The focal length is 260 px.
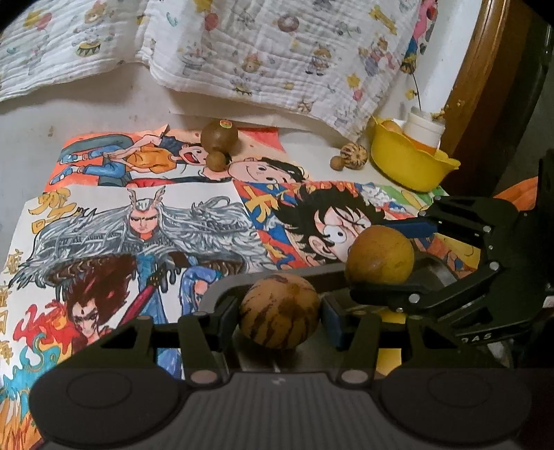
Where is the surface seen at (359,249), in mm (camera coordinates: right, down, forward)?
(58, 7, 181)

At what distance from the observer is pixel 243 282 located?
192 mm

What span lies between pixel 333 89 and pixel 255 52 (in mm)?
161

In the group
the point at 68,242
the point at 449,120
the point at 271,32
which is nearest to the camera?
the point at 68,242

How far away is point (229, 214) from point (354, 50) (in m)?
0.37

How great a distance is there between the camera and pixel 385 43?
1.128 ft

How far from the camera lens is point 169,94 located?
311 millimetres

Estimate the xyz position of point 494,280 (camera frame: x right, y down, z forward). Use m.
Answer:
(0.136, 0.026, 0.118)

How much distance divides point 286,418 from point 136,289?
159 mm

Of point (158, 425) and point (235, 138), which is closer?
point (158, 425)

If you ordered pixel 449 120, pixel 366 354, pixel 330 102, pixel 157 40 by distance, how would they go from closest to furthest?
pixel 366 354 < pixel 157 40 < pixel 330 102 < pixel 449 120

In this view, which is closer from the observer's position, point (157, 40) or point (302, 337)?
point (302, 337)

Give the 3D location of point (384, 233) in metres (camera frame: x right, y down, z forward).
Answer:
(0.078, -0.005, 0.180)

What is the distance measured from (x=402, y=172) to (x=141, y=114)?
478mm

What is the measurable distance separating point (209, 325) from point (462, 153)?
70.1 centimetres

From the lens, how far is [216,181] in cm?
31.0

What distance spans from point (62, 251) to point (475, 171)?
3.082ft

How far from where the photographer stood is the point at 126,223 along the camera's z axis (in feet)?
0.69

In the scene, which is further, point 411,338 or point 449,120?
point 449,120

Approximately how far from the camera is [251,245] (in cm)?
24.2

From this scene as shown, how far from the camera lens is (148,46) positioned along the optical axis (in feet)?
0.78

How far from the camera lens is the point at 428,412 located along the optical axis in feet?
0.13

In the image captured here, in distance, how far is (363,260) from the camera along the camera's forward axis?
0.18 metres
